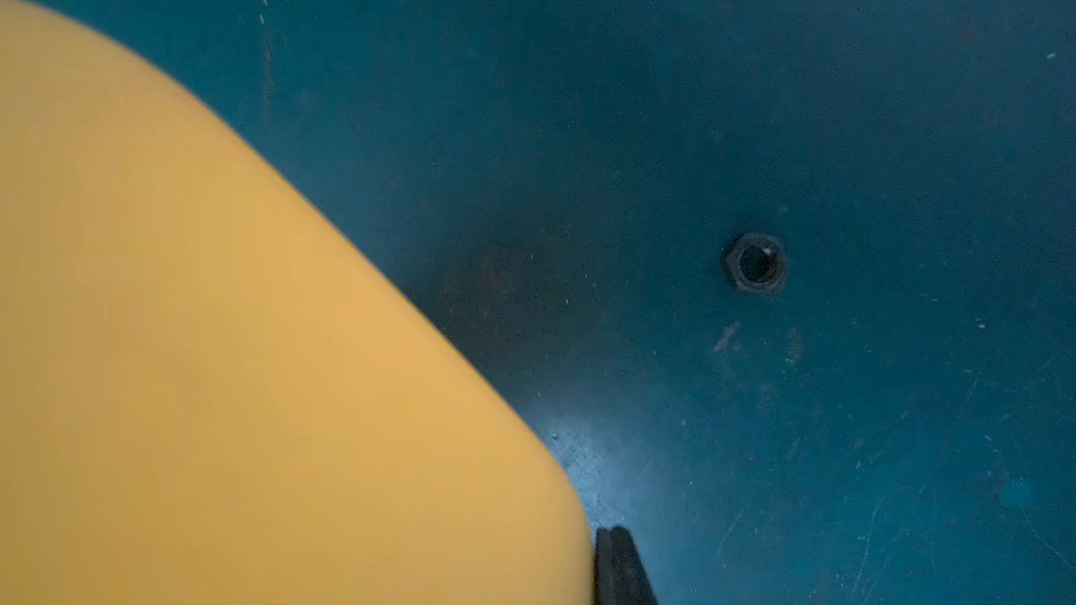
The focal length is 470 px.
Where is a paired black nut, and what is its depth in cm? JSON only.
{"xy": [755, 260], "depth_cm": 21.6}
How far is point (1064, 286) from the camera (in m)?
0.202
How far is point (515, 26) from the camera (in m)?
0.227
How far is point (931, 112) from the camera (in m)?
0.207
